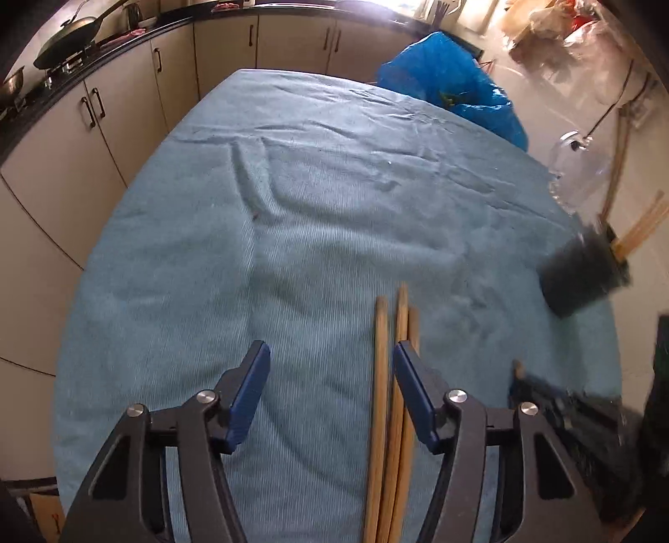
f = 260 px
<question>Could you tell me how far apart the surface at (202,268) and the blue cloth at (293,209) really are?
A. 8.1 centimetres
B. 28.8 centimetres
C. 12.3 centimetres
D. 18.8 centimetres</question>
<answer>A. 8.1 centimetres</answer>
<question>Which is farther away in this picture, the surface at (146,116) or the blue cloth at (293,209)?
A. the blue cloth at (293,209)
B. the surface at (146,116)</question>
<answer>B. the surface at (146,116)</answer>
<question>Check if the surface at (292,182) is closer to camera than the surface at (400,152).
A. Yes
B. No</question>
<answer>A. Yes</answer>
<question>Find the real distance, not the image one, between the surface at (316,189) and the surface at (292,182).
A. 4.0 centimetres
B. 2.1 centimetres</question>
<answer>B. 2.1 centimetres</answer>
